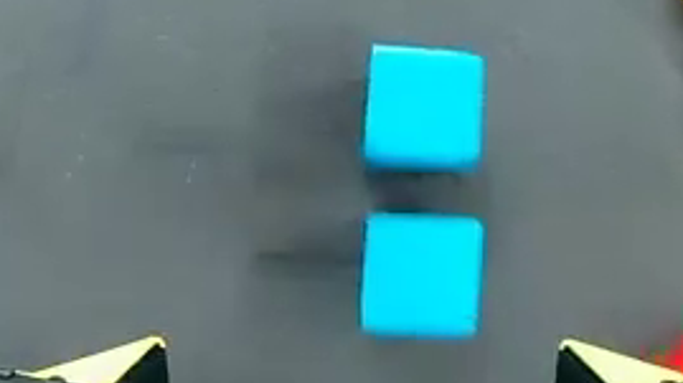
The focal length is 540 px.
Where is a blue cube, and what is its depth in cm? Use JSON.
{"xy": [422, 257], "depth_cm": 13.9}
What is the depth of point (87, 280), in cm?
16.5
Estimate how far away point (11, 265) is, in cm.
16.5
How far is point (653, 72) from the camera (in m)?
0.175
